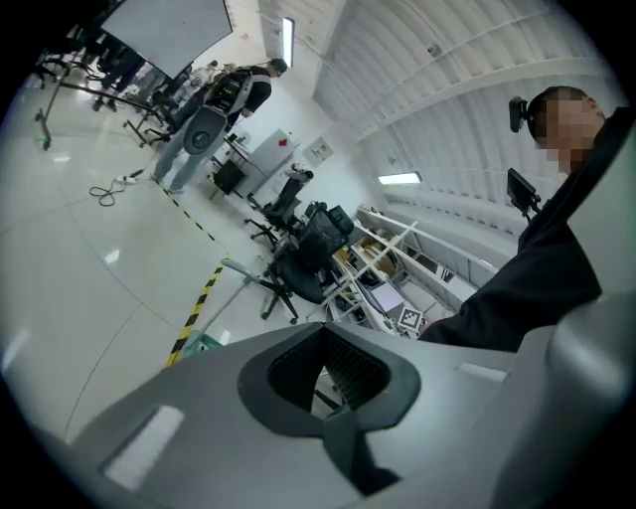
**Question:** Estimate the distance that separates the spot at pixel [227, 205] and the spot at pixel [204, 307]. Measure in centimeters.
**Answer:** 181.6 centimeters

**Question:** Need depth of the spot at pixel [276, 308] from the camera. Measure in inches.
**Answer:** 55.6 inches

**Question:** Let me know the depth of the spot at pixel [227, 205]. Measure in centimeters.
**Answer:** 207.2 centimeters

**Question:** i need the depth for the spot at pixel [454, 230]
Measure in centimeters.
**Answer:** 207.9 centimeters

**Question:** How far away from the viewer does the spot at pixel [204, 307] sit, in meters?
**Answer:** 0.791 meters

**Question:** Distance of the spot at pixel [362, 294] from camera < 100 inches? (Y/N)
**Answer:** Y

